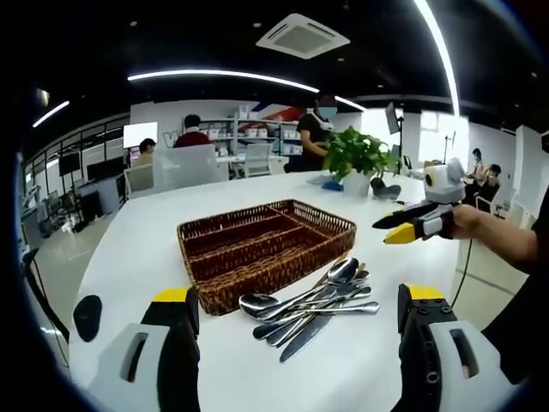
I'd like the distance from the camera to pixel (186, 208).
24.3 in
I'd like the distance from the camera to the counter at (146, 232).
16.4 in
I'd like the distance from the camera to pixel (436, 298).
2.7 in
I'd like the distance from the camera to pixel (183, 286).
10.1 in
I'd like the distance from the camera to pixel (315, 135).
60.4 in
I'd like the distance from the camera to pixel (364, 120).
197.2 in
